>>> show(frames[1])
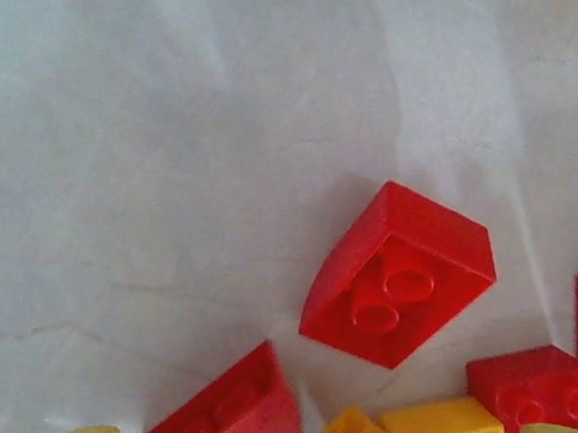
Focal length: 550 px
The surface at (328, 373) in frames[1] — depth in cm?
16.6
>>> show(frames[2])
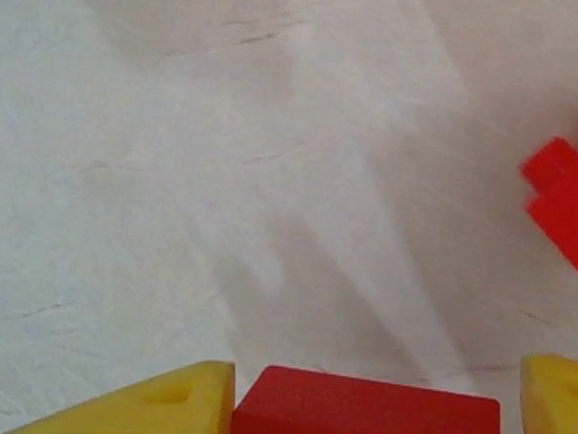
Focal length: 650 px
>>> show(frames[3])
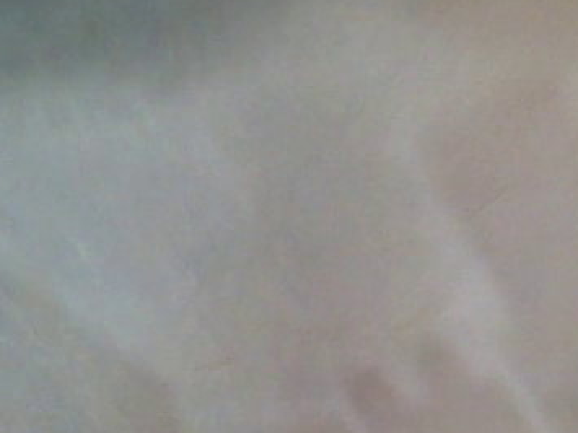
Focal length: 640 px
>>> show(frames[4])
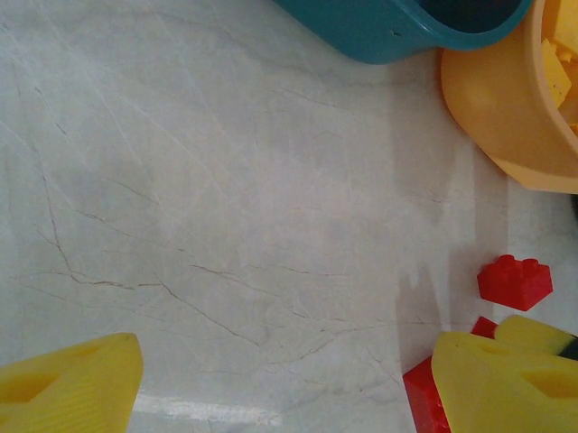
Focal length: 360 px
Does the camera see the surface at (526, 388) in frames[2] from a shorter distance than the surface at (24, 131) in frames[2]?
yep
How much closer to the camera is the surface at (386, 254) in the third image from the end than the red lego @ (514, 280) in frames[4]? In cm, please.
9.2
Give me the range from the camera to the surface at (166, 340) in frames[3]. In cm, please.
13.9
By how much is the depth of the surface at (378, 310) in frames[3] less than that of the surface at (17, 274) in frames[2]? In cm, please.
3.8
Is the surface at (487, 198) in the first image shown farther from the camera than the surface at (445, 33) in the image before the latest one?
yep
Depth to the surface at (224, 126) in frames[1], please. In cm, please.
15.1
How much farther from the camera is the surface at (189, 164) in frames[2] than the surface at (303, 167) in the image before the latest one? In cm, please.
2.1
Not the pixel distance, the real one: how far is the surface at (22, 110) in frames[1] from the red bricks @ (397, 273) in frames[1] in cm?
10.4
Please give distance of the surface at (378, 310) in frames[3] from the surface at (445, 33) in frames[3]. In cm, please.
6.0
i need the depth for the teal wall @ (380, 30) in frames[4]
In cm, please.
14.8
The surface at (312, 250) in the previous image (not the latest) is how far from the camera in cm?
13.6
